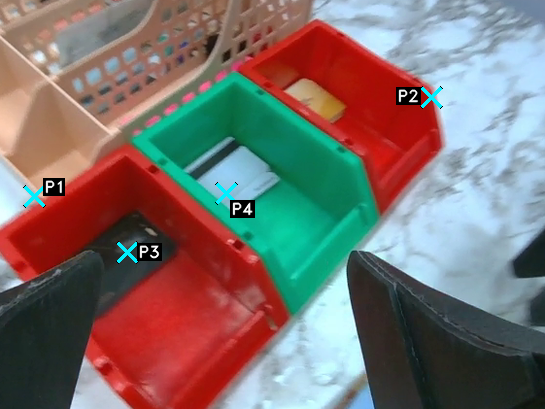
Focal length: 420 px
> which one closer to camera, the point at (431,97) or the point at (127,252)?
The point at (127,252).
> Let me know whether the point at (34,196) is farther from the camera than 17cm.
Yes.
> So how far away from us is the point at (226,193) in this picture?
39.1cm.
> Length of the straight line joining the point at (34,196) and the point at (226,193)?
17.2cm.
